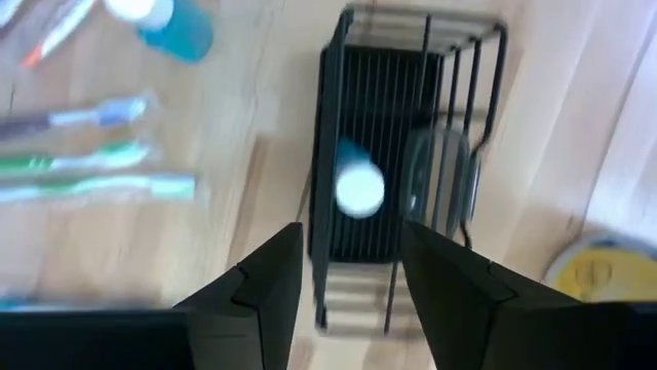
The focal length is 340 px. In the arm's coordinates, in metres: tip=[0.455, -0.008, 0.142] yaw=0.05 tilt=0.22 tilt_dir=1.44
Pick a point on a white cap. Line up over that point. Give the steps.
White cap: at (357, 189)
Where the gripper would land: (346, 208)
Offset right in the picture ≈ 0.004 m
Offset up in the picture ≈ 0.009 m
Picture right, in the arm's axes = (cos(yaw), sin(yaw)) = (cos(0.05), sin(0.05)) = (0.999, 0.050)
Picture up, in the arm's axes = (-sin(yaw), cos(yaw)) = (-0.050, 0.999)
Move = offset right × picture right + offset up × picture up = 0.004 × (0.999, 0.050) + 0.009 × (-0.050, 0.999) = (0.004, 0.009) m
New position = tip + move = (0.455, -0.008) + (0.004, 0.009) = (0.459, 0.001) m
Length of the move = √(0.004² + 0.009²) = 0.010 m
Lined up already (within 0.02 m)? 0.010 < 0.02, so yes
